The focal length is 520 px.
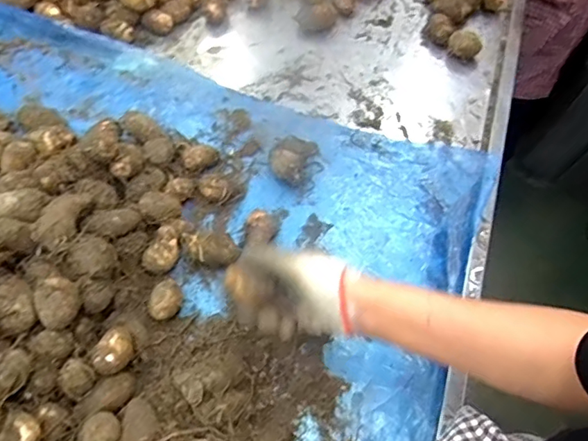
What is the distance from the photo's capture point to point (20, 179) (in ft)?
1.865

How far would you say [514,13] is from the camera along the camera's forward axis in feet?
2.712

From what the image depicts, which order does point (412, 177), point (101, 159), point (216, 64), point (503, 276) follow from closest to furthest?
1. point (101, 159)
2. point (412, 177)
3. point (216, 64)
4. point (503, 276)

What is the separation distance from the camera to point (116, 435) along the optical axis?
0.501 m

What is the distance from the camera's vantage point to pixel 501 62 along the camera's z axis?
778 mm

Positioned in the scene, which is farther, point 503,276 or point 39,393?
point 503,276

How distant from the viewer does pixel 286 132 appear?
726mm

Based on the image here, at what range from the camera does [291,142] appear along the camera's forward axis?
0.683 metres

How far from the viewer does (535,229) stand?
141.3 centimetres

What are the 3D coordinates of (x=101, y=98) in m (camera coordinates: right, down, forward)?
(-0.271, -0.173, 0.758)

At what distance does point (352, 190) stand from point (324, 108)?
14.4 cm

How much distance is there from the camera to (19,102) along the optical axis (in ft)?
2.429

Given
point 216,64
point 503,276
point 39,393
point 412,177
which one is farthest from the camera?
point 503,276

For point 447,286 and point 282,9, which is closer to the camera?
point 447,286

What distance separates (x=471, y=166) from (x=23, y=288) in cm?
53.4

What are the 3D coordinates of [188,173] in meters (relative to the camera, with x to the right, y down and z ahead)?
(-0.135, -0.060, 0.679)

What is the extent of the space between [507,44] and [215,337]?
61.8 centimetres

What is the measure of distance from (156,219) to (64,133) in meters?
0.180

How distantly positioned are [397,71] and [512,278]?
89.8 cm

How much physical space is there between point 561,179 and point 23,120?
1466mm

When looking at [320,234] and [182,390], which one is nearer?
[182,390]

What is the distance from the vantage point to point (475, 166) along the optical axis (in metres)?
0.671

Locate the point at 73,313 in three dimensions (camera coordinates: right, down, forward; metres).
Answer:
(-0.209, 0.088, 0.509)
